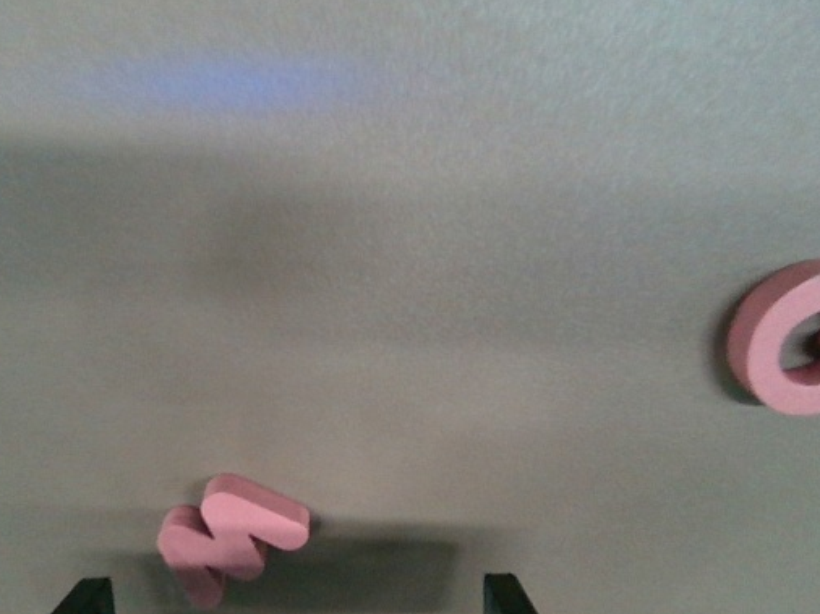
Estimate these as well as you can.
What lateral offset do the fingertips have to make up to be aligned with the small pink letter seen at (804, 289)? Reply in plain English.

For the small pink letter seen at (804, 289): 10 centimetres right.

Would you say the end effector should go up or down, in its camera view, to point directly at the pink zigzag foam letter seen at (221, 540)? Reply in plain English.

Should be up.

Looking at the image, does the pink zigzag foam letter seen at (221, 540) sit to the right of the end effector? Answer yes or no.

no

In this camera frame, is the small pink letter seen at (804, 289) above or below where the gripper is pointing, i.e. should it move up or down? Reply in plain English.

It has to go up to point at the small pink letter seen at (804, 289).

